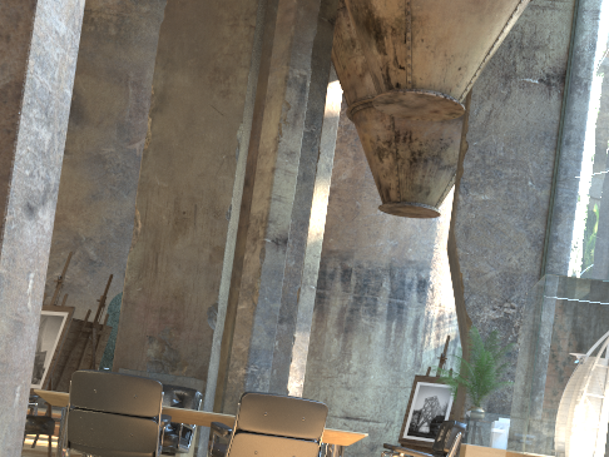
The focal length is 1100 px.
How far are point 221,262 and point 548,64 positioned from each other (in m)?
4.01

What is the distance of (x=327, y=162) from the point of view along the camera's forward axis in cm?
1644

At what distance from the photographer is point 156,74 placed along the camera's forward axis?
41.8 feet

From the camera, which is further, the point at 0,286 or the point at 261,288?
the point at 261,288

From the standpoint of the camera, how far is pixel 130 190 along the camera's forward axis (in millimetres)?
19732

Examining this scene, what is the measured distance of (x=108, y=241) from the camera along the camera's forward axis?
1944 centimetres

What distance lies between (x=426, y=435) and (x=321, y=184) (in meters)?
4.20

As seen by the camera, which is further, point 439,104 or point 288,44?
point 288,44

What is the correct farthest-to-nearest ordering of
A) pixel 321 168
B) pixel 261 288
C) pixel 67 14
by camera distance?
pixel 321 168 > pixel 261 288 > pixel 67 14

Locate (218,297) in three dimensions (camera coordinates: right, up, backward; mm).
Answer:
(-954, -765, -12220)

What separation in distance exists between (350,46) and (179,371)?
4.94m

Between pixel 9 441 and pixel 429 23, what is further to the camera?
pixel 429 23

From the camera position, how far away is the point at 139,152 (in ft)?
65.3

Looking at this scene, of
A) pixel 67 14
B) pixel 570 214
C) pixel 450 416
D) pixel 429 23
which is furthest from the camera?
pixel 570 214

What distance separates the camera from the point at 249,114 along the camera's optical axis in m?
13.0

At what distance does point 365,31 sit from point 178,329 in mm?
4019

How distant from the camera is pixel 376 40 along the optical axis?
9.97 meters

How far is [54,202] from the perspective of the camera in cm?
601

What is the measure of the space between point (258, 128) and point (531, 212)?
9395mm

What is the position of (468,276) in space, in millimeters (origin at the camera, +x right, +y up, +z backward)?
(1685, -503, -11531)

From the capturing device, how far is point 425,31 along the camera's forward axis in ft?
31.9

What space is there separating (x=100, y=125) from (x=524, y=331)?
15.6 metres

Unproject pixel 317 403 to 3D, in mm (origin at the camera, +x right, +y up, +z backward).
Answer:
(89, -1161, -7243)
